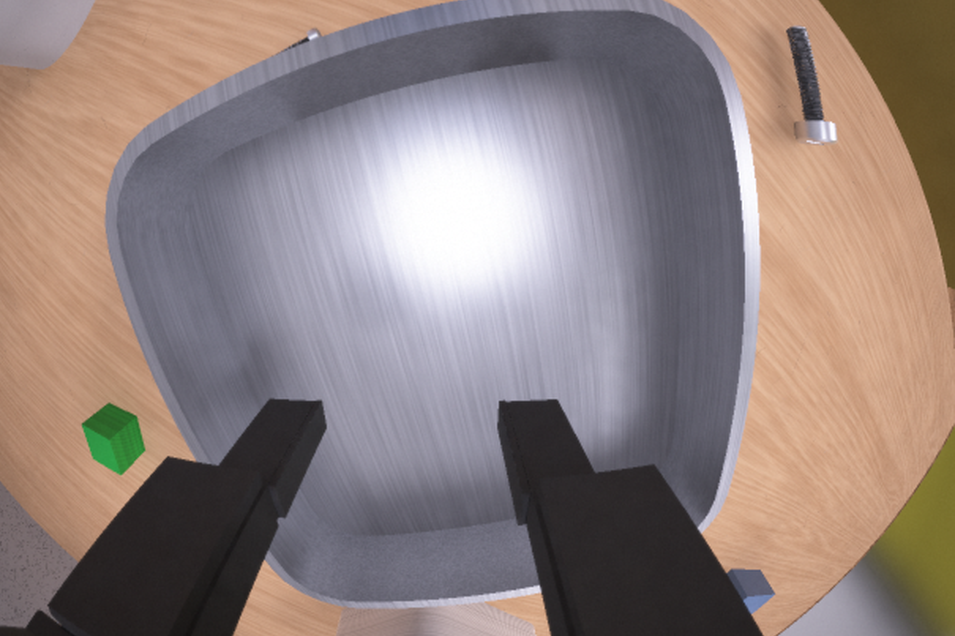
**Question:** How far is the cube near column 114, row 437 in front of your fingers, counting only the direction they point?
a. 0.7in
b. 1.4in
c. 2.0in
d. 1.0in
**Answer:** b

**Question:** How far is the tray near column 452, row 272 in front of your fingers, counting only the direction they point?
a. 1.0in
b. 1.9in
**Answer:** b

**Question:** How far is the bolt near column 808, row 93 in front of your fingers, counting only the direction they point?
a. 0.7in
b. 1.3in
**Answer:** b

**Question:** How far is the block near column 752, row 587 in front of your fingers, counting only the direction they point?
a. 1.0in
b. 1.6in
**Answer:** a

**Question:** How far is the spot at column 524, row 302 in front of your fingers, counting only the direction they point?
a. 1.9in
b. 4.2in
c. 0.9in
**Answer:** a

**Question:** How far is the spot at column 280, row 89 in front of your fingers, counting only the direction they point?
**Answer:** 0.6in

